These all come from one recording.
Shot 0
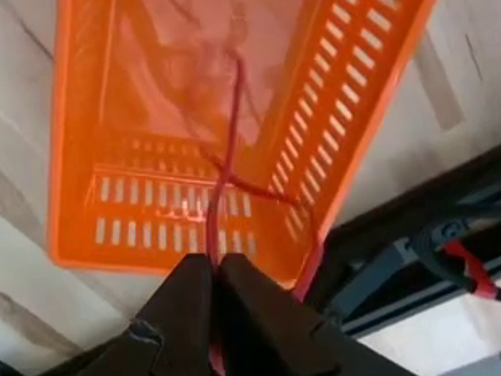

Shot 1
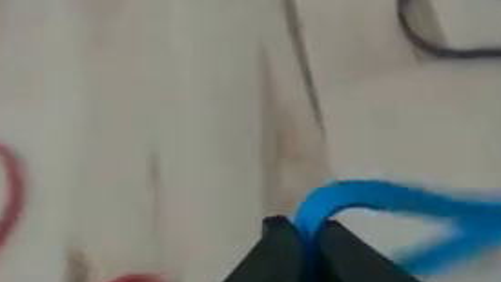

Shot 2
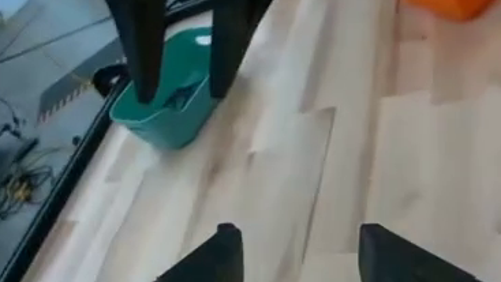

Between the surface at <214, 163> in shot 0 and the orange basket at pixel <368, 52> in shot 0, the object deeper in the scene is the surface at <214, 163> in shot 0.
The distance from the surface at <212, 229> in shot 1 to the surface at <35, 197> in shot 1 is 6.4 centimeters.
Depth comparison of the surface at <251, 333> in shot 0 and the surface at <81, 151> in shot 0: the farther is the surface at <81, 151> in shot 0.
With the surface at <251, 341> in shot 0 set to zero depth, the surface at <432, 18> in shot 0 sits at 15.7 centimeters.
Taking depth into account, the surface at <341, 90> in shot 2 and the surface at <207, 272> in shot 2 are 37.8 centimeters apart.
